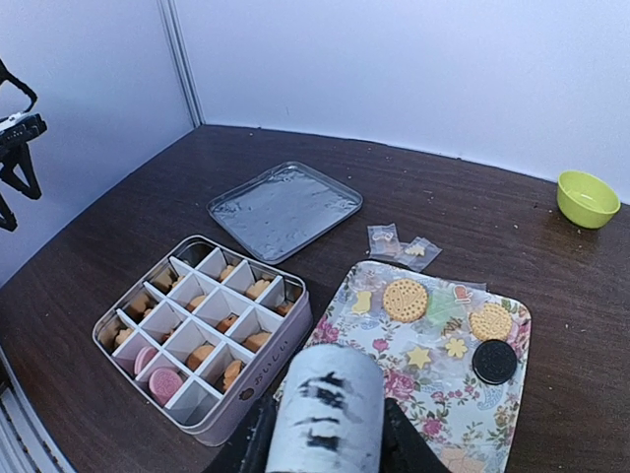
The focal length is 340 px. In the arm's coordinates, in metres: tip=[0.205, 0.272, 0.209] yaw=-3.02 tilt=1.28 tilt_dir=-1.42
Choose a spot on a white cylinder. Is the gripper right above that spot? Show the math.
White cylinder: pixel (329, 424)
Spot straight below the gripper: (325, 412)
Gap right in the image: about 0.004 m
Gap up in the image: about -0.011 m
Image right, in the arm's axes = (cos(yaw), sin(yaw)) = (cos(-3.02), sin(-3.02)) = (-0.993, -0.121)
Image up, in the arm's axes = (-sin(yaw), cos(yaw)) = (0.121, -0.993)
Move = gap right * image right + gap up * image up = 0.004 * (-0.993, -0.121) + (-0.011) * (0.121, -0.993) = (-0.005, 0.010) m
Goal = tip + move = (0.205, 0.272) + (-0.005, 0.010) = (0.200, 0.282) m
Distance to move = sqrt((-0.005)^2 + 0.010^2) = 0.011 m
Lined up (within 0.02 m)? 0.011 < 0.02, so yes
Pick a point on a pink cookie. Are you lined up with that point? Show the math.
Pink cookie: pixel (164, 381)
Spot straight below the gripper: (325, 412)
Gap right in the image: about -0.167 m
Gap up in the image: about 0.081 m
Image right, in the arm's axes = (cos(yaw), sin(yaw)) = (cos(-3.02), sin(-3.02)) = (-0.993, -0.121)
Image up, in the arm's axes = (-sin(yaw), cos(yaw)) = (0.121, -0.993)
Move = gap right * image right + gap up * image up = -0.167 * (-0.993, -0.121) + 0.081 * (0.121, -0.993) = (0.176, -0.060) m
Goal = tip + move = (0.205, 0.272) + (0.176, -0.060) = (0.381, 0.212) m
Distance to move = sqrt(0.176^2 + (-0.060)^2) = 0.186 m
Lined up (within 0.02 m)? 0.186 >= 0.02, so no
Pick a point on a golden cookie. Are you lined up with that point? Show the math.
Golden cookie: pixel (406, 300)
Spot straight below the gripper: (325, 412)
Gap right in the image: about 0.068 m
Gap up in the image: about 0.178 m
Image right, in the arm's axes = (cos(yaw), sin(yaw)) = (cos(-3.02), sin(-3.02)) = (-0.993, -0.121)
Image up, in the arm's axes = (-sin(yaw), cos(yaw)) = (0.121, -0.993)
Move = gap right * image right + gap up * image up = 0.068 * (-0.993, -0.121) + 0.178 * (0.121, -0.993) = (-0.046, -0.185) m
Goal = tip + move = (0.205, 0.272) + (-0.046, -0.185) = (0.159, 0.087) m
Distance to move = sqrt((-0.046)^2 + (-0.185)^2) = 0.191 m
Lined up (within 0.02 m)? 0.191 >= 0.02, so no
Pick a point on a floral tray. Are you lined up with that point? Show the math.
Floral tray: pixel (465, 418)
Spot straight below the gripper: (325, 412)
Gap right in the image: about 0.106 m
Gap up in the image: about 0.048 m
Image right, in the arm's axes = (cos(yaw), sin(yaw)) = (cos(-3.02), sin(-3.02)) = (-0.993, -0.121)
Image up, in the arm's axes = (-sin(yaw), cos(yaw)) = (0.121, -0.993)
Move = gap right * image right + gap up * image up = 0.106 * (-0.993, -0.121) + 0.048 * (0.121, -0.993) = (-0.099, -0.060) m
Goal = tip + move = (0.205, 0.272) + (-0.099, -0.060) = (0.106, 0.212) m
Distance to move = sqrt((-0.099)^2 + (-0.060)^2) = 0.116 m
Lined up (within 0.02 m)? 0.116 >= 0.02, so no
